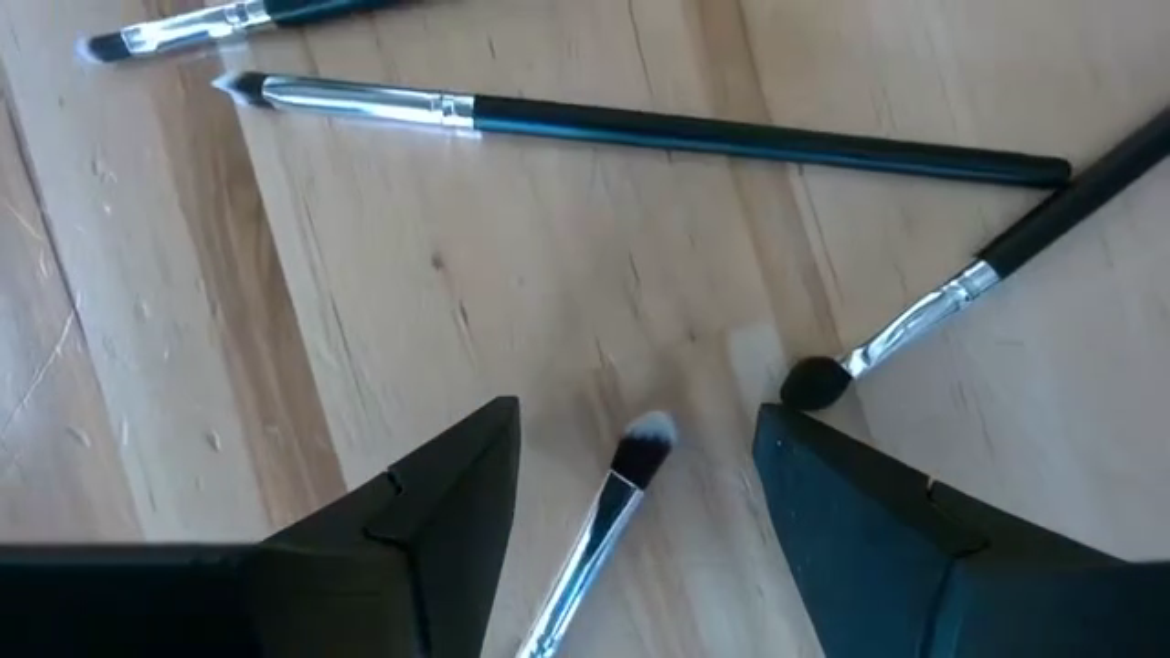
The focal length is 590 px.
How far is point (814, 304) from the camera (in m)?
0.11
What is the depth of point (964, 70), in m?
0.10
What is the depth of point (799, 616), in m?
0.11
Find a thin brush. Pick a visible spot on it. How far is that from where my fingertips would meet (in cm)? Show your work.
Where the fingertips would meet: pixel (643, 436), depth ≈ 11.0 cm
Thin brush: pixel (298, 94), depth ≈ 11.2 cm
Ahead = object depth - fingertip depth = 11.2 - 11.0 = 0.2 cm
Right of the fingertips ≈ -6.5 cm
Down from the fingertips ≈ -6.5 cm
Distance = √(ahead² + right² + down²) = √(0.2² + (-6.5)² + (-6.5)²) = 9.2 cm
